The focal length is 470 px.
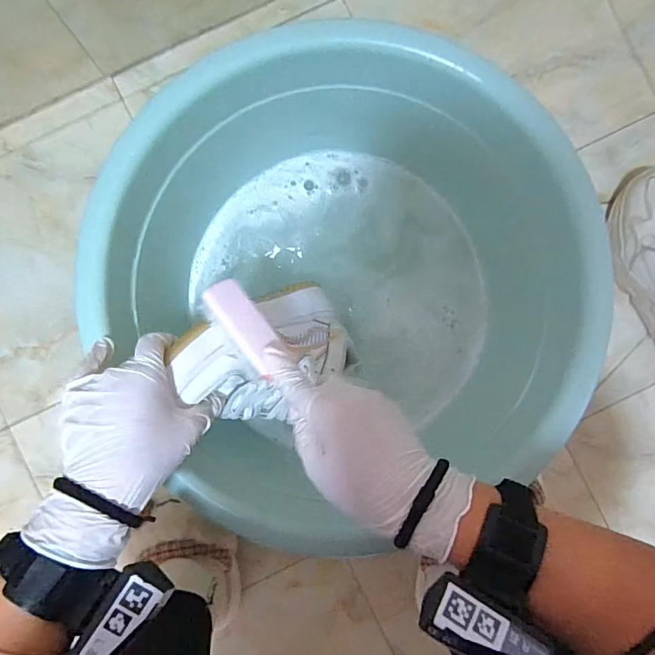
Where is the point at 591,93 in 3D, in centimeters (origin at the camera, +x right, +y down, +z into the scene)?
(32.5, -28.7, 59.5)

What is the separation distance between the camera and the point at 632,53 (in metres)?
0.601

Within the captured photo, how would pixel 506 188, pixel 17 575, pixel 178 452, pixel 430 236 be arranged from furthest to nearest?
pixel 430 236 → pixel 506 188 → pixel 178 452 → pixel 17 575

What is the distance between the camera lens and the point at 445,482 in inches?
11.58

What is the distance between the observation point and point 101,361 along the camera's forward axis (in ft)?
1.195

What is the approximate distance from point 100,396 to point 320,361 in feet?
0.647

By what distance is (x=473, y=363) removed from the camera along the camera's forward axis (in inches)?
20.80

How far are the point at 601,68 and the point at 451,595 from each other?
2.086 feet

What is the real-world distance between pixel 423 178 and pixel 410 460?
13.83 inches

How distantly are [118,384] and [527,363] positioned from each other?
36.6 cm

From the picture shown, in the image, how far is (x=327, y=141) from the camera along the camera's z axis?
53.8 centimetres

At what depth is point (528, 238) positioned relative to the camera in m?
0.462

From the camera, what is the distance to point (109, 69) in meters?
0.569

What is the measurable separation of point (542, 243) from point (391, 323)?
6.92 inches

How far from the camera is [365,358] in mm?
539

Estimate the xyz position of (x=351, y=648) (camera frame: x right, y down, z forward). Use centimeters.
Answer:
(2.9, 39.1, 54.9)

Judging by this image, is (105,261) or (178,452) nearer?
(178,452)

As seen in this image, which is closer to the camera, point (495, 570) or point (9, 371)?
point (495, 570)

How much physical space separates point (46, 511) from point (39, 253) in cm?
39.6

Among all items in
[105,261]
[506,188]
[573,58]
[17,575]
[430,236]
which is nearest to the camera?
[17,575]

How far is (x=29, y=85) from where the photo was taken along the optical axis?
540 mm

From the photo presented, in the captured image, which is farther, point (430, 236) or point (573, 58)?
point (573, 58)

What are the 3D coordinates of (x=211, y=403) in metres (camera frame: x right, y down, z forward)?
(-0.093, 0.062, 0.369)
